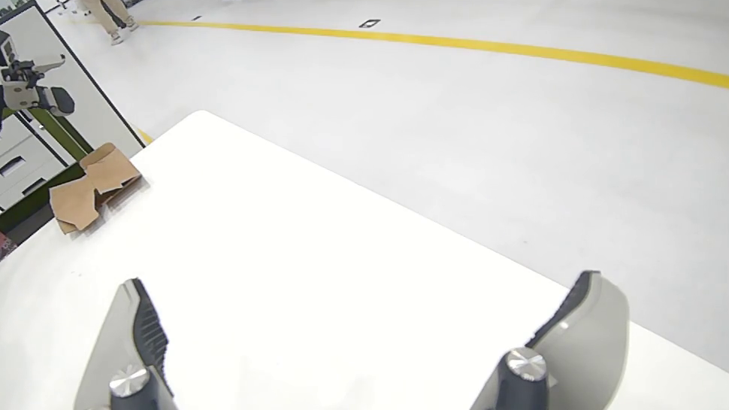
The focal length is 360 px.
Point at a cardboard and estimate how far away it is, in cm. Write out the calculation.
Position in the image: (75, 201)
Edge pixels: (57, 219), (124, 155)
Apparent span = √((124 - 57)² + (219 - 155)²) = 93 px
Physical span ≈ 15.2 cm
Distance = focal length · physical span / apparent span = 360 · 15.2 / 93 = 58.8 cm
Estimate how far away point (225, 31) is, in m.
3.067
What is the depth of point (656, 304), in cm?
81.4
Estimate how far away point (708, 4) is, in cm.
153.9
